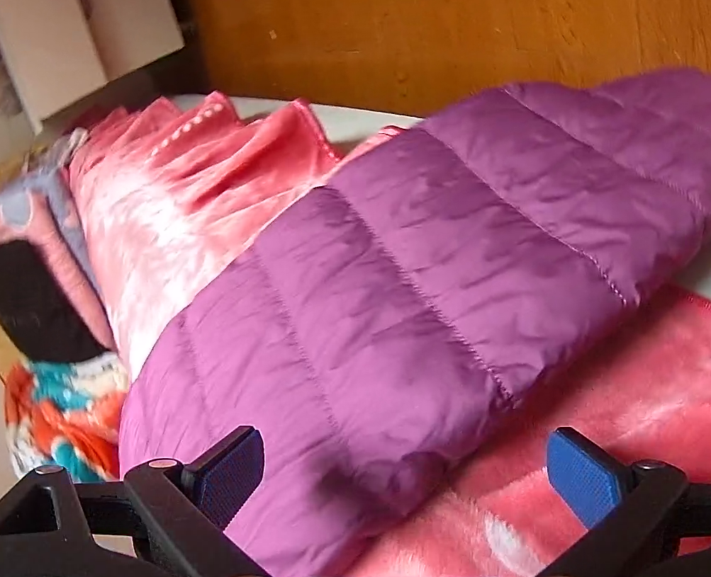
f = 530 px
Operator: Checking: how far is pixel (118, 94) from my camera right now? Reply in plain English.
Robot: 1153 mm, roughly.
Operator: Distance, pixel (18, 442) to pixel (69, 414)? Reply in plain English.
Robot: Around 211 mm, point to point.
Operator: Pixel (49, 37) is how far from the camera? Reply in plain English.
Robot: The depth is 880 mm.
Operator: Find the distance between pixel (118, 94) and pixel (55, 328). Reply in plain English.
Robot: They're about 577 mm apart.
